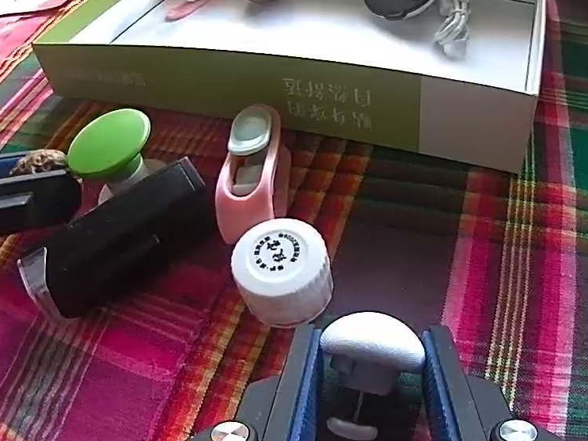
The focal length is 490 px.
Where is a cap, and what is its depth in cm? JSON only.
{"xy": [282, 271], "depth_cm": 12.8}
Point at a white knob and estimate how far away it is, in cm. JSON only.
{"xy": [371, 342], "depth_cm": 11.1}
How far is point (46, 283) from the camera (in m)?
0.129
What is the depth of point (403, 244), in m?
0.154
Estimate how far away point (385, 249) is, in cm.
15.3
